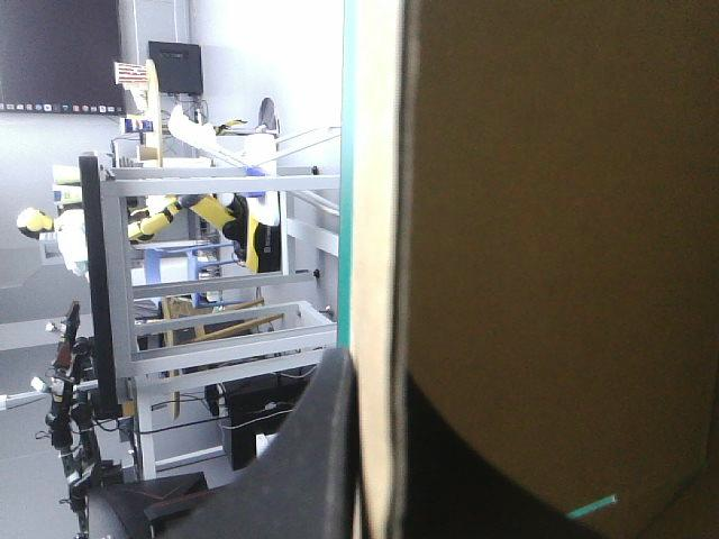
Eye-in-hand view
The point at (80, 390) sits 6 ft from the camera.
The point at (85, 474) sits 6 ft from the camera.
The point at (97, 97) sits 18 ft from the camera.
The point at (185, 28) sits 19 ft from the camera.
